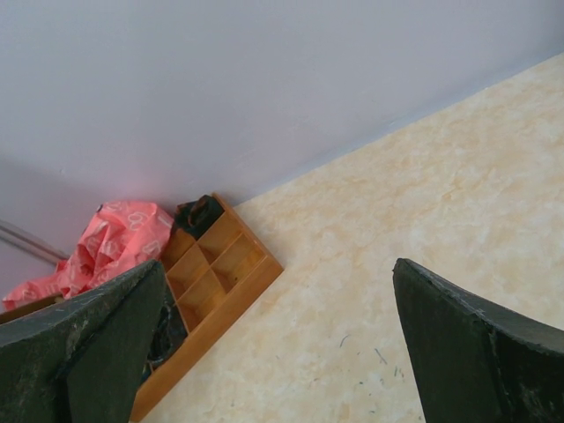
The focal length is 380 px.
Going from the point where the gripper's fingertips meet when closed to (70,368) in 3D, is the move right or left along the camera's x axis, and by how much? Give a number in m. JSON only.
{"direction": "left", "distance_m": 0.045}

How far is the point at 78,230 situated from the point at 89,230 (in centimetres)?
19.1

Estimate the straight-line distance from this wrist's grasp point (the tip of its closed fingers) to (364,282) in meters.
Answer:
0.399

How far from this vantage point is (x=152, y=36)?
1.839ft

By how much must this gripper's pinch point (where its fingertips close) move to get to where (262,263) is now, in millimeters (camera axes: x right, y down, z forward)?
(-29, 60, 445)

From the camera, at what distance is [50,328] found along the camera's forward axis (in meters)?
0.081

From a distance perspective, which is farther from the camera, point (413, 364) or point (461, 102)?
point (461, 102)

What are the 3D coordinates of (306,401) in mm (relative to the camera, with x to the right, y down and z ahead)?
(31, 239, 475)

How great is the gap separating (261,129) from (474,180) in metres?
0.358

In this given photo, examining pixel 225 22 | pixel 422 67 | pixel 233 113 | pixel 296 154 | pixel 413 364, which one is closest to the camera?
pixel 413 364

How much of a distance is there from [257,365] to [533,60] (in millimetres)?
615

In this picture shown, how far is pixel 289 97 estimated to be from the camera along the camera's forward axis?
0.632 m

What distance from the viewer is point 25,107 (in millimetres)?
653

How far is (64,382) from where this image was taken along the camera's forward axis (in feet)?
0.266

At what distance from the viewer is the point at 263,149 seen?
71.4 cm

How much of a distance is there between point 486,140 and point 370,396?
1.256 feet

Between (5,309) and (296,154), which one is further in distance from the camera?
(5,309)

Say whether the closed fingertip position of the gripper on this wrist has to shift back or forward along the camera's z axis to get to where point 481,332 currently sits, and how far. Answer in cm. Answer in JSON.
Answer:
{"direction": "back", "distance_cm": 6.7}

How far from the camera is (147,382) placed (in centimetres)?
58.6

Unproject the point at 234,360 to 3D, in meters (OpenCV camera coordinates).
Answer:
(-0.071, 0.227, 0.576)

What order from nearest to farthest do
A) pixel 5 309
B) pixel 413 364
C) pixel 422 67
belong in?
pixel 413 364
pixel 422 67
pixel 5 309

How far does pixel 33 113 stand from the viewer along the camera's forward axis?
0.662 m

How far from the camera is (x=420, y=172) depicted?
1.888 ft

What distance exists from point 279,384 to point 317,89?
17.69 inches

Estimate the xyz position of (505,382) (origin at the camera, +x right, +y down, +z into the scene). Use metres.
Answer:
(0.044, 0.034, 0.073)

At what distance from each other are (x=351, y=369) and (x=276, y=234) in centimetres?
28.2

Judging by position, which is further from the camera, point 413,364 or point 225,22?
point 225,22
